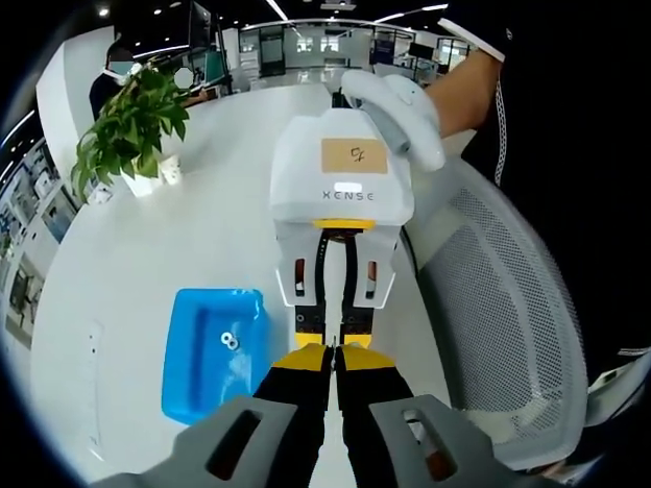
distance camera the spot at pixel x=259, y=309
Answer in centimetres. Digits only.
23.7
Which one is more in the foreground, the spot at pixel x=451, y=330 or the spot at pixel x=503, y=283?
spot at pixel x=503, y=283
Farther one, the spot at pixel x=482, y=178 or the spot at pixel x=308, y=139?
spot at pixel x=482, y=178
how much farther is the spot at pixel x=296, y=76 compared to the spot at pixel x=263, y=129
Answer in centimetres. Digits only.
313.8
